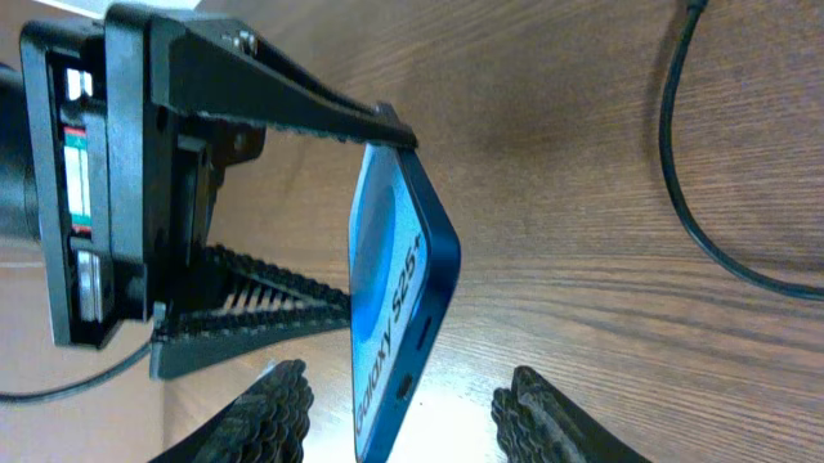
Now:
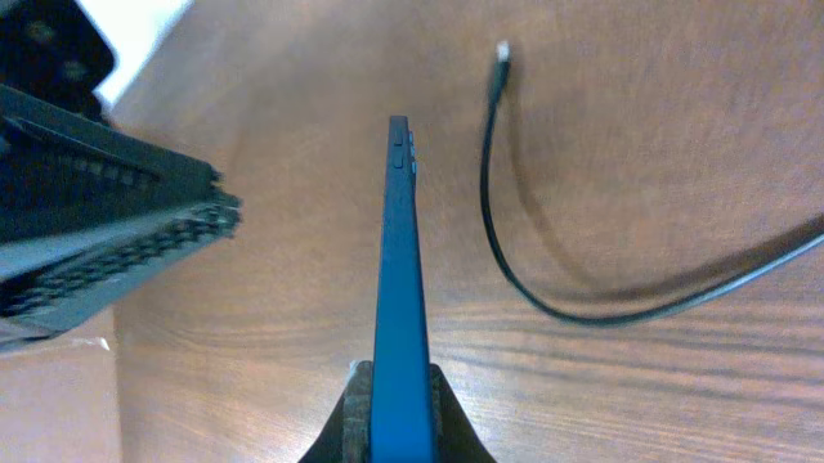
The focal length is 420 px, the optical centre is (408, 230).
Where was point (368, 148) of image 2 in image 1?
[491, 69]
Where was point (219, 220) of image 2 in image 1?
moved
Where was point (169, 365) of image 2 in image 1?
hidden
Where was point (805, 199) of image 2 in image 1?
out of view
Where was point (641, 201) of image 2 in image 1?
out of view
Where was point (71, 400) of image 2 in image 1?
hidden
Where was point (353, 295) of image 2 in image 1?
hidden
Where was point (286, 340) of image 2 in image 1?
hidden
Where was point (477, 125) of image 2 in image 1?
[654, 40]
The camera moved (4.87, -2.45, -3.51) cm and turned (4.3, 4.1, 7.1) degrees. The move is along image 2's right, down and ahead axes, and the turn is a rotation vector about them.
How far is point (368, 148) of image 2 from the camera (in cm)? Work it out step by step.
Same point in image 1: (491, 69)
Lens distortion: small
Without the rotation = (491, 69) rotated by (-4.3, -4.1, -7.1) degrees = (441, 99)
Disparity in x = 441 − 368 = 73 px
Pixels from centre = 441 − 408 = 33 px
Depth = (focal length × move right − pixels from centre × move ahead) ÷ disparity = (420 × 4.87 − 33 × (-3.51)) ÷ 73 = (2045.4 − (-115.83)) ÷ 73 = 2161.23 ÷ 73 = 29.6 cm
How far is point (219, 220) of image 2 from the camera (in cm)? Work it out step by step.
Same point in image 1: it moved, so can't triangulate
Estimated depth ≈ 14.8 cm
